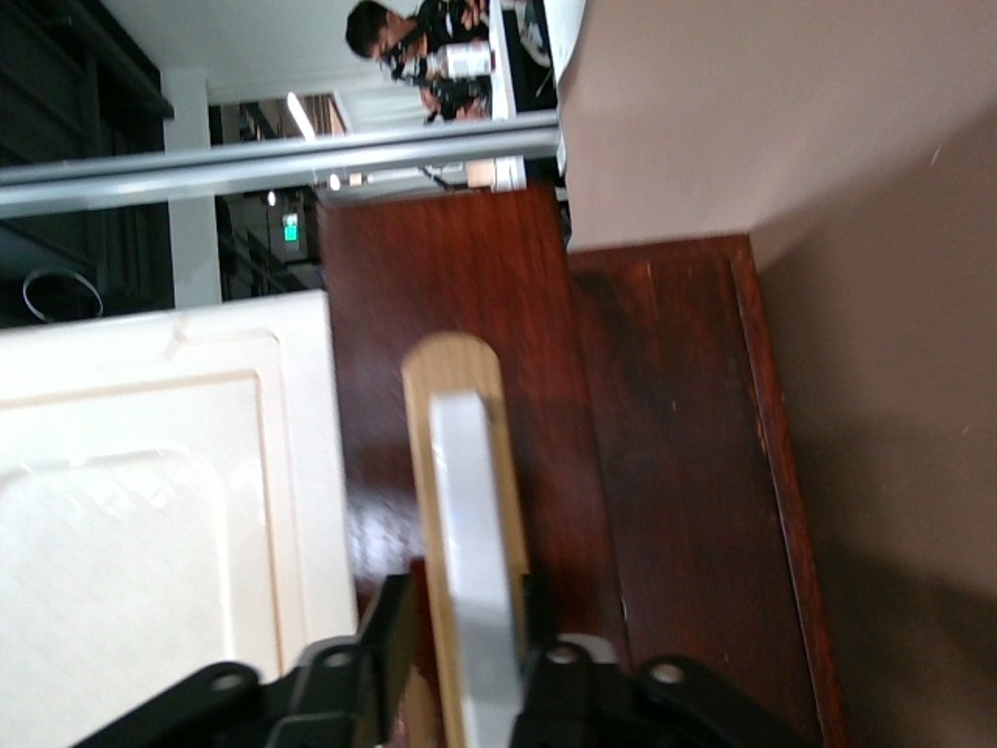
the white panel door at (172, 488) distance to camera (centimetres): 28.0
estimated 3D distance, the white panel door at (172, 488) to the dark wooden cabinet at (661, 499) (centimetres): 22.7
